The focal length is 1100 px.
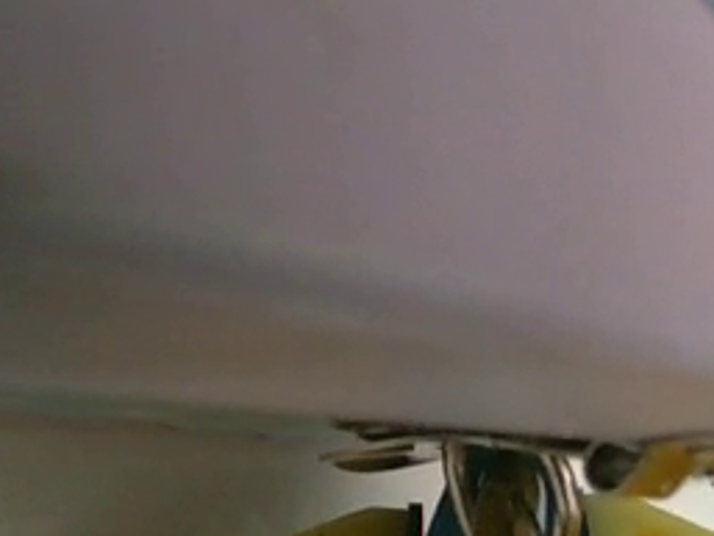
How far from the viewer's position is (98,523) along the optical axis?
0.097 meters

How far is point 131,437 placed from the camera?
0.327 ft

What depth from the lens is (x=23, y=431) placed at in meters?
0.094

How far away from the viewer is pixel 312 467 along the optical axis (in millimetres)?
111

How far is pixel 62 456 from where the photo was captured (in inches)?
3.77
